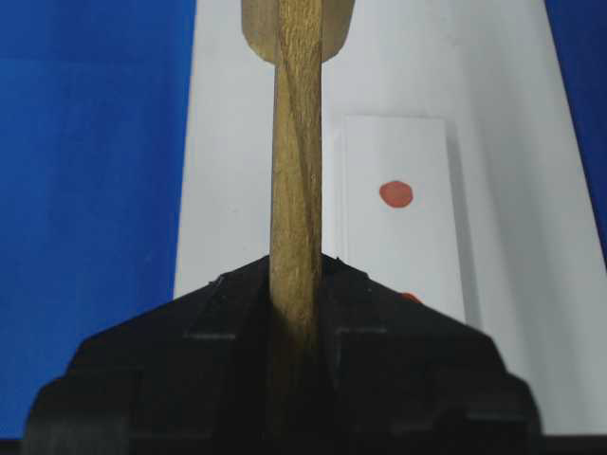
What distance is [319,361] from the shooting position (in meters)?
0.117

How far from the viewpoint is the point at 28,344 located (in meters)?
0.295

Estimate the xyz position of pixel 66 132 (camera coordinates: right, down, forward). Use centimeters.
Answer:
(-13.1, -5.9, 34.6)

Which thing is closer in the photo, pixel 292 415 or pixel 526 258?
pixel 292 415

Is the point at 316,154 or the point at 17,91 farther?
the point at 17,91

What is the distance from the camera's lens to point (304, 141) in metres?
0.123

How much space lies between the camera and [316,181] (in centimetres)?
12.3

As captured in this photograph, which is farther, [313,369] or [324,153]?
[324,153]

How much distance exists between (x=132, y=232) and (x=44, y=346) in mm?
70

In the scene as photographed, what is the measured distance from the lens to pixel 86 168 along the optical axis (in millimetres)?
337

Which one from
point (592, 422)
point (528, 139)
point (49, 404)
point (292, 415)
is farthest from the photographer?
point (528, 139)

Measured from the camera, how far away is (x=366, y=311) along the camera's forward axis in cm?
9.4

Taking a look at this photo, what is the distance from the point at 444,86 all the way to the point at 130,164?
188mm

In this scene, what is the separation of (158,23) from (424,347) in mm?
350

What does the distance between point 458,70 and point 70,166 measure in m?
0.233

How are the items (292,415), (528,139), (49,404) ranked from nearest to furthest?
(49,404) → (292,415) → (528,139)

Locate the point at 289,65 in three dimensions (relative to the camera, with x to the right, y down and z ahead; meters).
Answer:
(-0.002, -0.035, 0.126)

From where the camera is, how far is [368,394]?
0.072 metres

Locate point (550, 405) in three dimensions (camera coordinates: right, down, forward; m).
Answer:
(0.119, 0.080, 0.293)

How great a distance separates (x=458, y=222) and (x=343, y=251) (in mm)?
69

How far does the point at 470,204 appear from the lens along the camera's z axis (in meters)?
0.335

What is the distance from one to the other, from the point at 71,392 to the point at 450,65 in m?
0.348

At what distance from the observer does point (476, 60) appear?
0.378m
